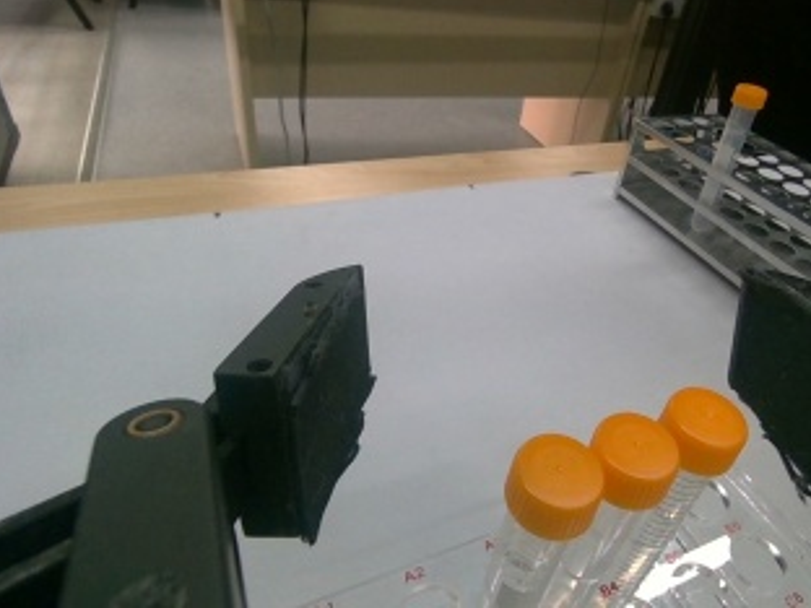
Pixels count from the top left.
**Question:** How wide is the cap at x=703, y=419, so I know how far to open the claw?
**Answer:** Around 20 millimeters.

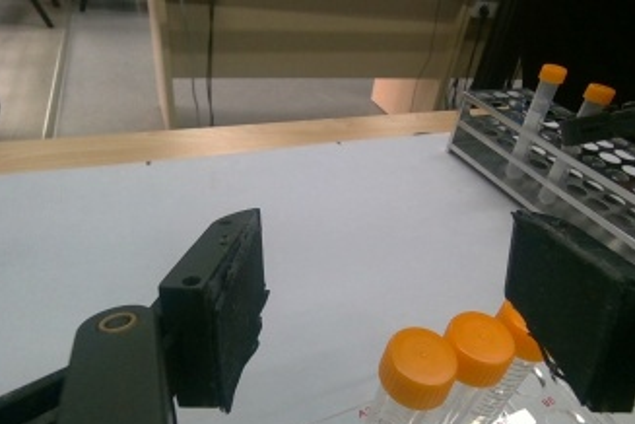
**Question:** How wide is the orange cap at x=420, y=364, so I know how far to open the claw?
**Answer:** Around 20 millimeters.

